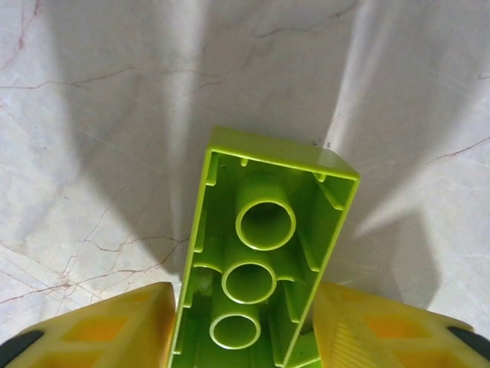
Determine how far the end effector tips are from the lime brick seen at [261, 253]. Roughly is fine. 1 in
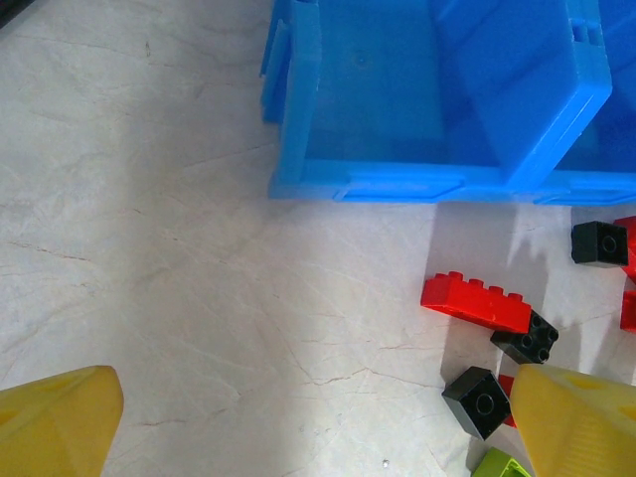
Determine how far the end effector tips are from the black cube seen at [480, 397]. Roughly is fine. 8 in
